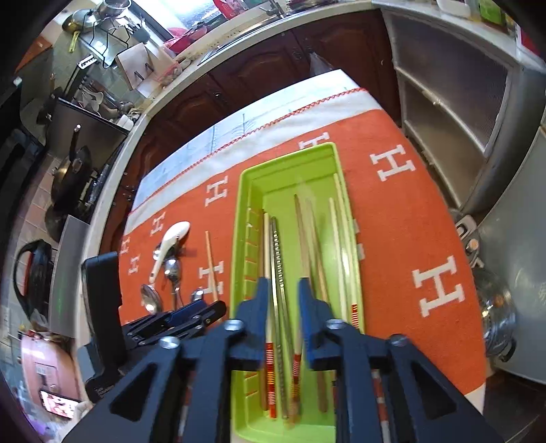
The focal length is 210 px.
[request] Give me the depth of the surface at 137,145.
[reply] 641 mm
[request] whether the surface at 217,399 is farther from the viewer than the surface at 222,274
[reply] No
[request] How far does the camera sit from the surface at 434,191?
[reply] 181 mm
